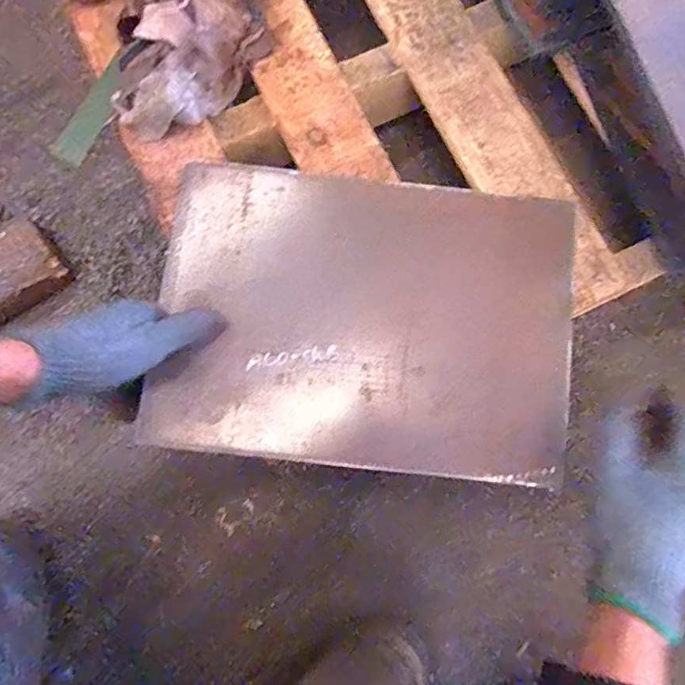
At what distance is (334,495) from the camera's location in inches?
22.18

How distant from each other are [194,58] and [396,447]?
0.40 m

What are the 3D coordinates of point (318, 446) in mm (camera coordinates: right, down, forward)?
(-21, 90, 442)

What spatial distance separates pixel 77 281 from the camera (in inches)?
23.45

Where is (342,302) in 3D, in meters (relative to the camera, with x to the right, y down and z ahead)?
(0.000, -0.037, 0.460)

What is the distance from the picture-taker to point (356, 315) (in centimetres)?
45.8

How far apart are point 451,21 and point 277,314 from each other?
0.35 meters

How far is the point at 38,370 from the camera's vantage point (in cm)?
34.8

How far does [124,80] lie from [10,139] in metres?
0.26

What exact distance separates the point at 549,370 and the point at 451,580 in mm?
256

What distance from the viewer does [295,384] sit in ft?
1.48

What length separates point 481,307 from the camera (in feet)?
1.49

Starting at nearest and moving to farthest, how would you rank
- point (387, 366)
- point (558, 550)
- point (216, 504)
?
point (387, 366), point (558, 550), point (216, 504)

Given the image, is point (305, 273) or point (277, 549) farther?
point (277, 549)

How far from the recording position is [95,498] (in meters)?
0.57

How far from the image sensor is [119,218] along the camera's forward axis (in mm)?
612

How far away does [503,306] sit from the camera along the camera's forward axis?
45.2 centimetres

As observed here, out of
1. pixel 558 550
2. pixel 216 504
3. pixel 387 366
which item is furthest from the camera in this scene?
pixel 216 504

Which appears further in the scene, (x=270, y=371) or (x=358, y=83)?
(x=358, y=83)

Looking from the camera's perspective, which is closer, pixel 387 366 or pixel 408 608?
pixel 387 366

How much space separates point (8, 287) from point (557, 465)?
0.58 m

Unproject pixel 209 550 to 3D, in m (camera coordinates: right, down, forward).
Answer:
(-0.142, 0.222, 0.550)

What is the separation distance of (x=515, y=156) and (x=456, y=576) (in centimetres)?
43.6
